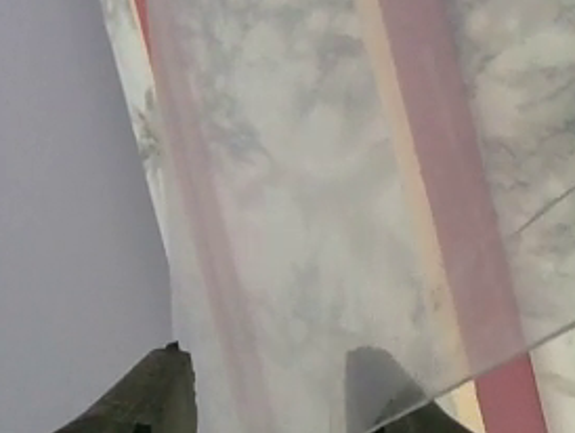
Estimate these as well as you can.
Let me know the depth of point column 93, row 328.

794 millimeters

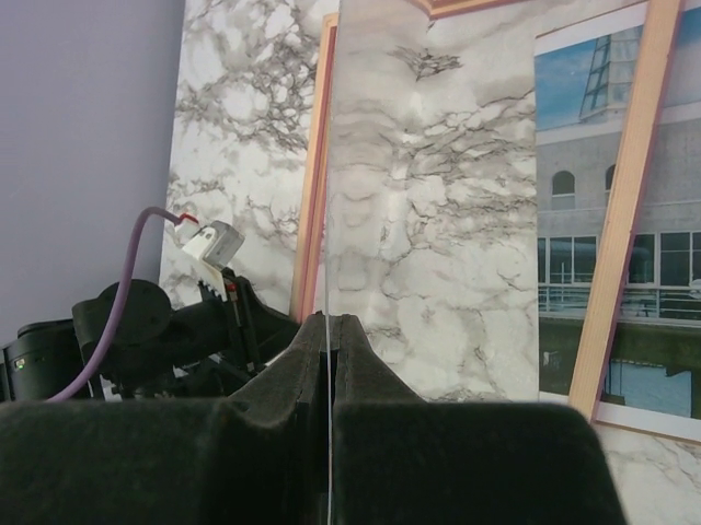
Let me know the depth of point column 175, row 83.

786 millimeters

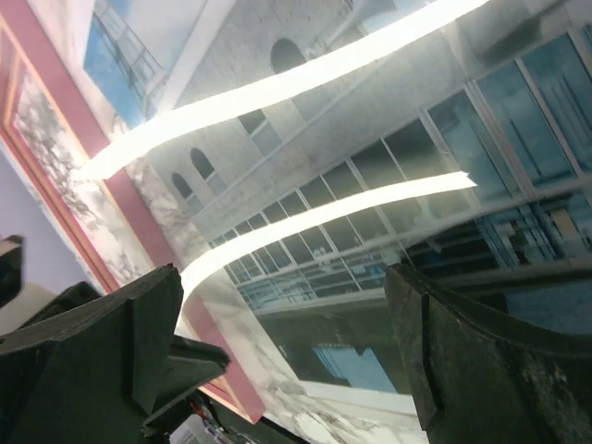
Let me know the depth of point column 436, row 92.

107 millimeters

